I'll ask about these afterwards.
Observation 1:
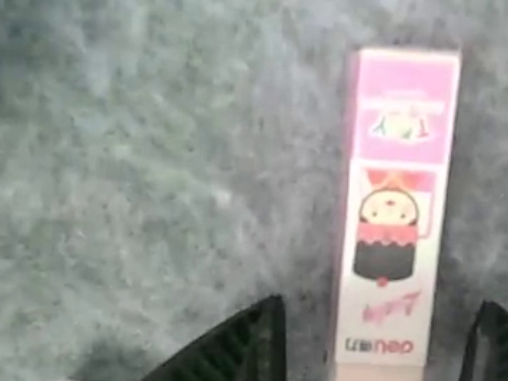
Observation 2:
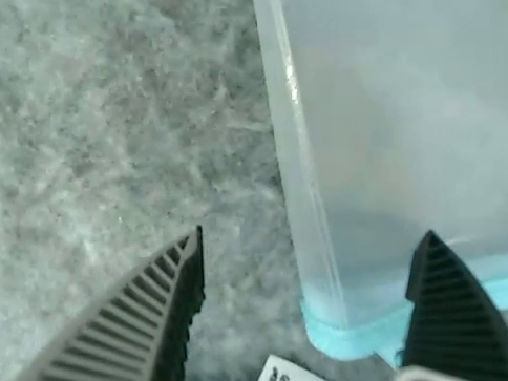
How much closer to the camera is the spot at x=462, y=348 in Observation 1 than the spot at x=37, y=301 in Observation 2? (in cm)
2.0cm.

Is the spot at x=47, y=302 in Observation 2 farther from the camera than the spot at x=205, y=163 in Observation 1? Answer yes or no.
Yes.

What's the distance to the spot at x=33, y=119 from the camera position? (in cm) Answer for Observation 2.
Around 13.1cm.

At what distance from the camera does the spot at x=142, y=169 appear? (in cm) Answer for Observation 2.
Around 13.1cm.

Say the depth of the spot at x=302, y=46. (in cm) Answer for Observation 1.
Around 12.0cm.

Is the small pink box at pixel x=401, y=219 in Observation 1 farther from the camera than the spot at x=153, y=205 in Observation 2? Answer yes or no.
No.

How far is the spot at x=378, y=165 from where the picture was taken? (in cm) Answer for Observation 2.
Around 12.9cm.

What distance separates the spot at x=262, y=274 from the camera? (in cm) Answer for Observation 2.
Around 13.5cm.

